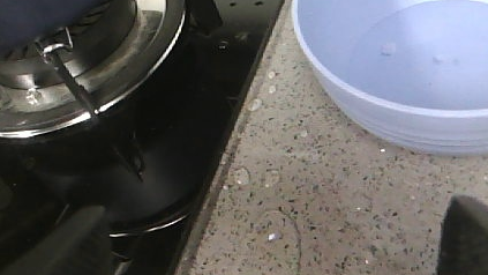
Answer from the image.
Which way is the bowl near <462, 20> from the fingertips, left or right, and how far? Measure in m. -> 0.105m to the right.
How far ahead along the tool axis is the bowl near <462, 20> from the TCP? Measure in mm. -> 212mm.
